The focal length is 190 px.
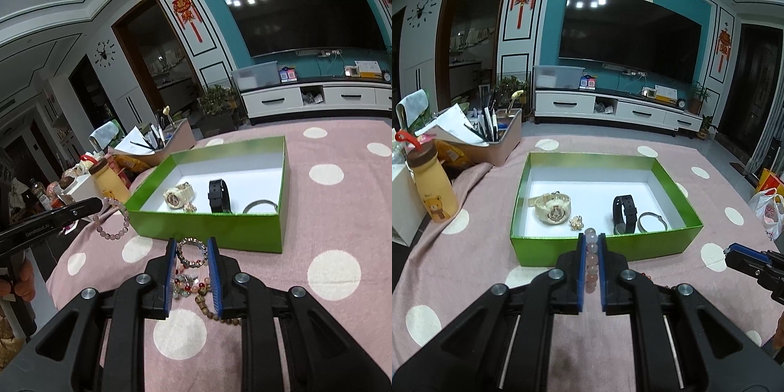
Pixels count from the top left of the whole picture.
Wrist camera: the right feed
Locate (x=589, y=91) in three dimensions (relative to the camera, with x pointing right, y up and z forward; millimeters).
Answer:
(14, 1050, 1651)

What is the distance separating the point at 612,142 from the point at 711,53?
2.525 metres

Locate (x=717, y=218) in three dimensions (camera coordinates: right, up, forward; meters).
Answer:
(0.312, -0.057, 0.367)

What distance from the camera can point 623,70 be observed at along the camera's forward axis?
174.0cm

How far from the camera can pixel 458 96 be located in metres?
2.207

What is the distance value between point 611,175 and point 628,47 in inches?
77.38

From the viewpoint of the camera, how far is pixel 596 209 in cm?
34.9

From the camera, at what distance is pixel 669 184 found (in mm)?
339

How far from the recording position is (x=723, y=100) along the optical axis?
1.965m

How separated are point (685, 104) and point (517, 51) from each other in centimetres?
217.1

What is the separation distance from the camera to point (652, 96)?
1913mm

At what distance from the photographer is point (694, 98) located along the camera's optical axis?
6.232 ft

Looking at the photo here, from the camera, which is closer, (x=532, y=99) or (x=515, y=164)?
(x=515, y=164)

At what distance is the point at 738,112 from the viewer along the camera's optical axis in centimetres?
196.3

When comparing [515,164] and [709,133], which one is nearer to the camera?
[515,164]

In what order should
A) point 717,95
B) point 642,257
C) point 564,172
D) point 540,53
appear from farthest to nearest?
point 717,95
point 540,53
point 564,172
point 642,257

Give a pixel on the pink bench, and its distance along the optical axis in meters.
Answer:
(476, 247), 0.249 meters

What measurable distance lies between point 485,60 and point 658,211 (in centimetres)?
412.2
